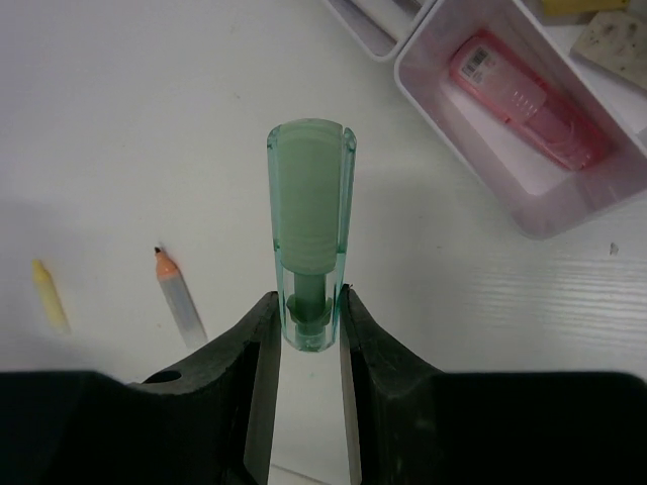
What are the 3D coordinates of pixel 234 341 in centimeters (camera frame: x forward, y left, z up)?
(9.5, 2.2, -2.3)

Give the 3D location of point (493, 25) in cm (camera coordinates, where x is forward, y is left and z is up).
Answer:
(19.9, -8.5, 11.1)

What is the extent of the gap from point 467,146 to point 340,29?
10.5 cm

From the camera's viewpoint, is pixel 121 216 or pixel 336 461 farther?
pixel 121 216

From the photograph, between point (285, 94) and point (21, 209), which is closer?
point (285, 94)

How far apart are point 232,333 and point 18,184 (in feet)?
1.655

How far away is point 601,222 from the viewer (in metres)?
0.209

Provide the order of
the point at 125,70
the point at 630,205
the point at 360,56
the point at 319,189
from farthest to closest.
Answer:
1. the point at 125,70
2. the point at 360,56
3. the point at 630,205
4. the point at 319,189

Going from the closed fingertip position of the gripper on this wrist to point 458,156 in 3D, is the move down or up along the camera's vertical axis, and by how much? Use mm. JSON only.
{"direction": "up", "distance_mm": 67}

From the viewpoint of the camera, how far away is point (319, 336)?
0.494 ft

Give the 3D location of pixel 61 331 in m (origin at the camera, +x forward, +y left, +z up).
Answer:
(0.521, 0.348, -0.114)

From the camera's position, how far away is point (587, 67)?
0.620 ft

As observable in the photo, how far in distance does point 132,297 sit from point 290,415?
8.27 inches

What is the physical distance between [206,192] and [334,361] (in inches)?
6.84

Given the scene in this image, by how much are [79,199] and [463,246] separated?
388 mm

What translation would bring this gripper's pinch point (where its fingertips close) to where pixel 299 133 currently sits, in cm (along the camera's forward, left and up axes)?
(-3.2, 0.2, 5.2)

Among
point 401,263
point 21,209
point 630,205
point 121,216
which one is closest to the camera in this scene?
point 630,205

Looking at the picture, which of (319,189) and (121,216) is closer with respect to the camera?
(319,189)

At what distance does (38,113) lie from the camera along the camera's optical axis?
404mm

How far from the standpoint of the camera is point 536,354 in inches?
9.71

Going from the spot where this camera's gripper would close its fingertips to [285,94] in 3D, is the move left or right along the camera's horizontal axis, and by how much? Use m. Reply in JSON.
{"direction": "left", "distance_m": 0.022}

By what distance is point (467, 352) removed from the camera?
268 mm

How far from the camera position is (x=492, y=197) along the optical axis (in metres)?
0.231

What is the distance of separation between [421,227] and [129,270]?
311 millimetres

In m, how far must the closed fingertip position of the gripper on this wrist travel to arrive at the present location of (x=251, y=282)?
0.199

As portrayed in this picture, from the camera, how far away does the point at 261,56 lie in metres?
0.271

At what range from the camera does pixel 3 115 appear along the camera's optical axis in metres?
0.435
